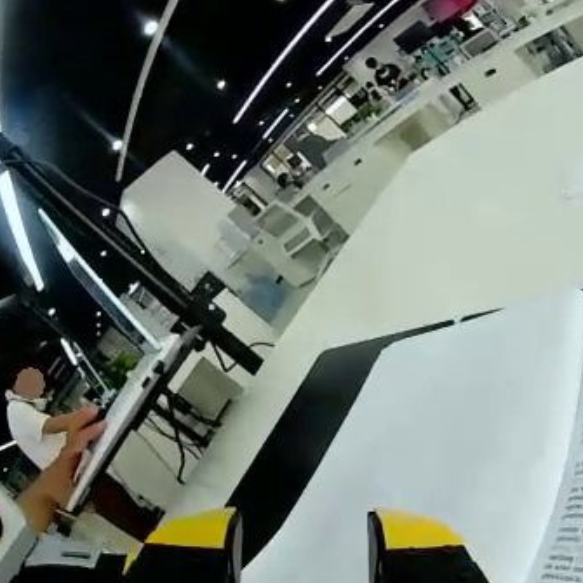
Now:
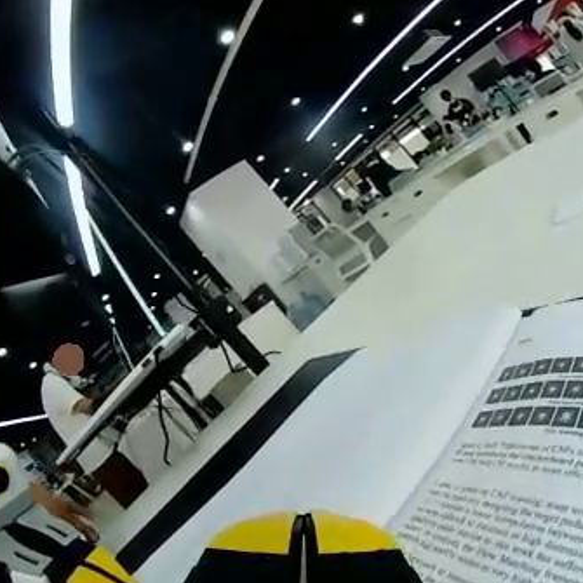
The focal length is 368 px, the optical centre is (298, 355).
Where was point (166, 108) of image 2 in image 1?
[93, 107]
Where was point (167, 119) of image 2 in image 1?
[96, 117]
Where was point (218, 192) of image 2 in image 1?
[151, 186]
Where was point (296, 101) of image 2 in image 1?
[222, 85]
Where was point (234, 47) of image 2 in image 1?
[157, 38]
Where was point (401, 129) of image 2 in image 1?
[326, 99]
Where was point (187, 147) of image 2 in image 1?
[116, 144]
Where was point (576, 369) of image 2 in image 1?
out of view
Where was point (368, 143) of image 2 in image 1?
[294, 117]
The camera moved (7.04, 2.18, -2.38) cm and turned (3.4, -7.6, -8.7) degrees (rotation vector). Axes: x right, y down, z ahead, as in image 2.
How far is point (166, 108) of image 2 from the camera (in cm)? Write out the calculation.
Same point in image 1: (93, 107)
Lens distortion: too large to triangulate
Depth by eye ≈ 283.1 cm
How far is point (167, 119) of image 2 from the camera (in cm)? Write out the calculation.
Same point in image 1: (96, 117)
Lens distortion: too large to triangulate
Depth by eye ≈ 299.0 cm
